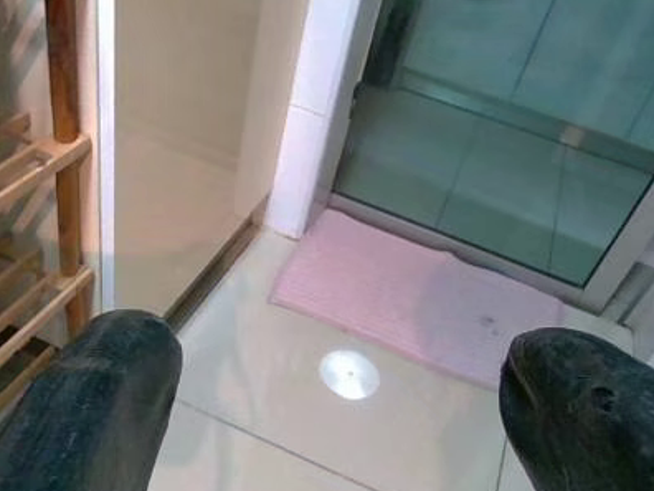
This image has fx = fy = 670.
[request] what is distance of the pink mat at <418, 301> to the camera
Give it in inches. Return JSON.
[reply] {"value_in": 47.4}
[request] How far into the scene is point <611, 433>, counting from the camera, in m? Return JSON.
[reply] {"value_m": 0.071}
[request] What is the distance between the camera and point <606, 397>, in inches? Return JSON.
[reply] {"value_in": 2.9}
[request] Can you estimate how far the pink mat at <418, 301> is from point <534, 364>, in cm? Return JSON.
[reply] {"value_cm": 112.5}
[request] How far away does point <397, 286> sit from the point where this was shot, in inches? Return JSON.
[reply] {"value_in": 48.2}
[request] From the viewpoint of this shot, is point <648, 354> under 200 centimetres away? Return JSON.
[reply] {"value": true}
